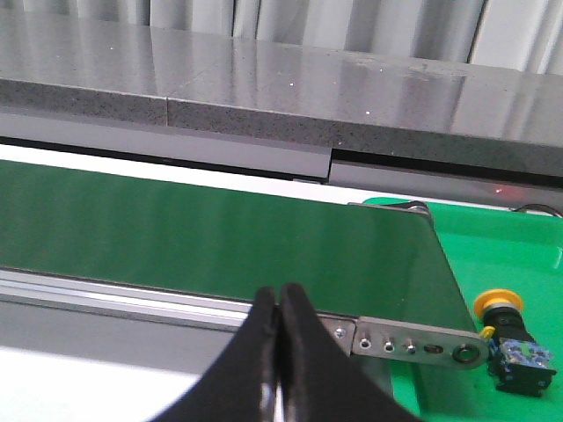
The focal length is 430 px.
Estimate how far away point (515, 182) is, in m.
0.547
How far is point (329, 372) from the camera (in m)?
0.074
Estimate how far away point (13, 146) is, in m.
0.576
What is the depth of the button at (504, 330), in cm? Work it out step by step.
Physical size ≈ 8.2 cm
Edge pixels: (485, 291), (535, 396)
Size in the image = √((535 − 485)² + (396 − 291)²) = 116 px
Distance from the camera = focal length × physical size / size in the image = 430 × 8.2 / 116 = 30.4 cm
